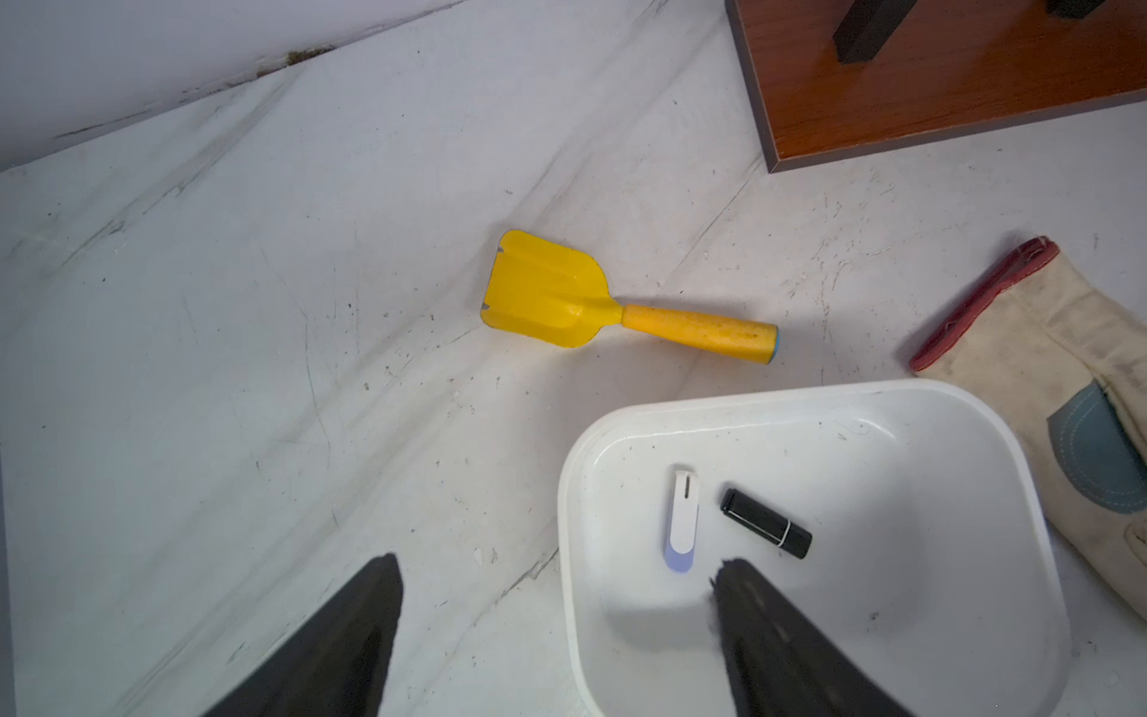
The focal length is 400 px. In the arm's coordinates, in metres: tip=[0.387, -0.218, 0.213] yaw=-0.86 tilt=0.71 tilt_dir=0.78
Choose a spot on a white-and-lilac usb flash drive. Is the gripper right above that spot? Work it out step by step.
White-and-lilac usb flash drive: at (683, 517)
Going straight down, the gripper lands at: (583, 499)
Offset right in the picture ≈ 0.067 m
Offset up in the picture ≈ -0.010 m
Picture right, in the arm's axes = (cos(yaw), sin(yaw)) = (cos(-0.86), sin(-0.86)) = (0.652, -0.758)
Picture up, in the arm's axes = (-sin(yaw), cos(yaw)) = (0.758, 0.652)
Move = offset right × picture right + offset up × picture up = 0.067 × (0.652, -0.758) + (-0.010) × (0.758, 0.652) = (0.036, -0.057) m
New position = tip + move = (0.387, -0.218) + (0.036, -0.057) = (0.423, -0.275) m
Distance to move = √(0.036² + (-0.057)²) = 0.067 m
Lined up (within 0.02 m)? 0.067 ≥ 0.02, so no
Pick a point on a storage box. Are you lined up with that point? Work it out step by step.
Storage box: at (565, 533)
Going straight down, the gripper lands at: (583, 499)
Offset right in the picture ≈ -0.008 m
Offset up in the picture ≈ -0.011 m
Picture right, in the arm's axes = (cos(yaw), sin(yaw)) = (cos(-0.86), sin(-0.86)) = (0.652, -0.758)
Picture up, in the arm's axes = (-sin(yaw), cos(yaw)) = (0.758, 0.652)
Move = offset right × picture right + offset up × picture up = -0.008 × (0.652, -0.758) + (-0.011) × (0.758, 0.652) = (-0.014, -0.001) m
New position = tip + move = (0.387, -0.218) + (-0.014, -0.001) = (0.373, -0.219) m
Distance to move = √((-0.014)² + (-0.001)²) = 0.014 m
Lined up (within 0.02 m)? 0.014 < 0.02, so yes
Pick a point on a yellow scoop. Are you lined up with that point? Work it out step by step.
Yellow scoop: at (558, 298)
Going straight down, the gripper lands at: (583, 499)
Offset right in the picture ≈ -0.015 m
Offset up in the picture ≈ 0.131 m
Picture right, in the arm's axes = (cos(yaw), sin(yaw)) = (cos(-0.86), sin(-0.86)) = (0.652, -0.758)
Picture up, in the arm's axes = (-sin(yaw), cos(yaw)) = (0.758, 0.652)
Move = offset right × picture right + offset up × picture up = -0.015 × (0.652, -0.758) + 0.131 × (0.758, 0.652) = (0.090, 0.097) m
New position = tip + move = (0.387, -0.218) + (0.090, 0.097) = (0.477, -0.121) m
Distance to move = √(0.090² + 0.097²) = 0.132 m
Lined up (within 0.02 m)? 0.132 ≥ 0.02, so no
